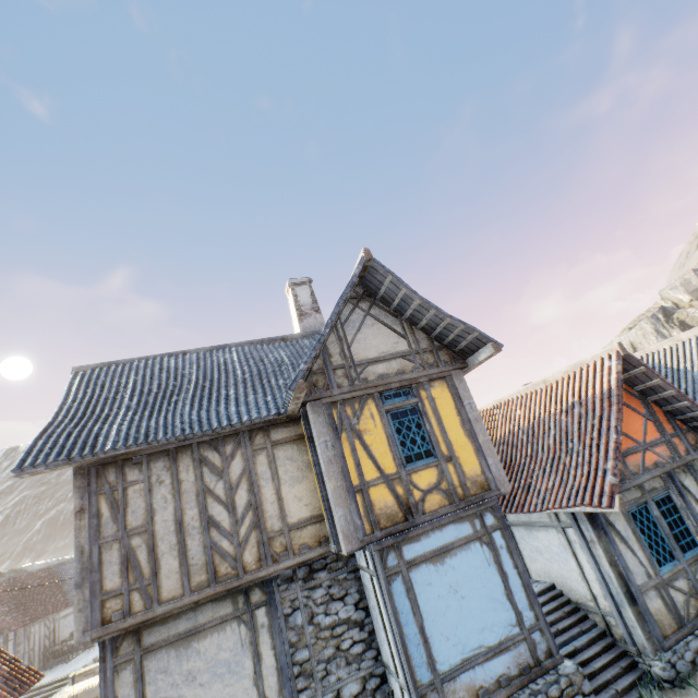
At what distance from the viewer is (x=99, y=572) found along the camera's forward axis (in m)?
6.29

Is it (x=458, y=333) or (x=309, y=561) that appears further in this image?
(x=458, y=333)

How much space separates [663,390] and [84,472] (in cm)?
1314

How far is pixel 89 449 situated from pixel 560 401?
436 inches

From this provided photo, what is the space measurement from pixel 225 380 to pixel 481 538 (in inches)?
277

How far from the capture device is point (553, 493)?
8.28 meters

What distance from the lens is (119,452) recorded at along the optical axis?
682 cm

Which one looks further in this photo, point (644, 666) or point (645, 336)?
point (645, 336)

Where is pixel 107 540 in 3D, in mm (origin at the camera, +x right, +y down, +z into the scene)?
(-4494, 3561, 6492)

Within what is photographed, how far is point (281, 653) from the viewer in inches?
270

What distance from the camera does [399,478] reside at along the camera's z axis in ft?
24.3

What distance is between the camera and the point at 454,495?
7.50m

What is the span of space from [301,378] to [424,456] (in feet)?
10.8

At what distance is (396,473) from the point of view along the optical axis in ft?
24.3

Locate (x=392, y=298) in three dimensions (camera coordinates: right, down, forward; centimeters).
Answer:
(109, -129, 885)

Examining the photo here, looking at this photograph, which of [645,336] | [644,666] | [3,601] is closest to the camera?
[644,666]

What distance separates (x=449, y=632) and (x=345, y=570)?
2363mm

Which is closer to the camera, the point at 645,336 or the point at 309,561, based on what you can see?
the point at 309,561

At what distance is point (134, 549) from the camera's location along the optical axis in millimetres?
6559

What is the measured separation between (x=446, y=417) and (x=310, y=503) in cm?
368

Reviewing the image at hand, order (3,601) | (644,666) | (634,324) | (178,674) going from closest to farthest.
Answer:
(178,674)
(644,666)
(3,601)
(634,324)

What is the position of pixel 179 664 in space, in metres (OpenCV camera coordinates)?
(-3.15, 5.86, 6.48)

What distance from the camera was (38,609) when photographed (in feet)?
77.2
